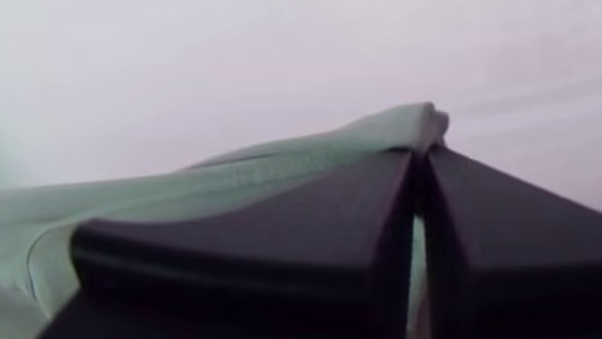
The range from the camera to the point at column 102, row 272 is 0.049 m.
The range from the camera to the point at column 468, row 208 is 0.062 m.
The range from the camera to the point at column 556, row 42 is 0.342 m.
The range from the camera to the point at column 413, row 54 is 0.384 m.
